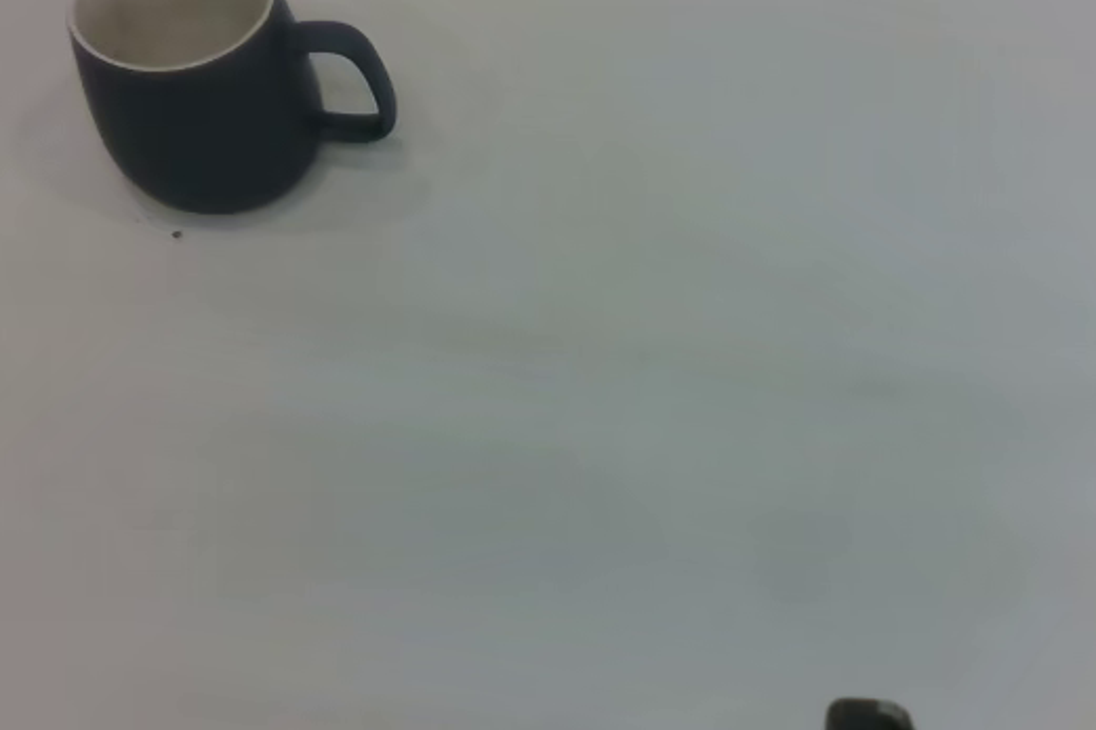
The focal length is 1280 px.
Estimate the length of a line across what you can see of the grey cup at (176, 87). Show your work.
Real size ≈ 9.9 cm
Edge pixels: (99, 133), (293, 19)
Apparent size = √((293 − 99)² + (133 − 19)²) = 225 px
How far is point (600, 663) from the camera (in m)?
0.48
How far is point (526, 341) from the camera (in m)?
0.55
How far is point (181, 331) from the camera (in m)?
0.55
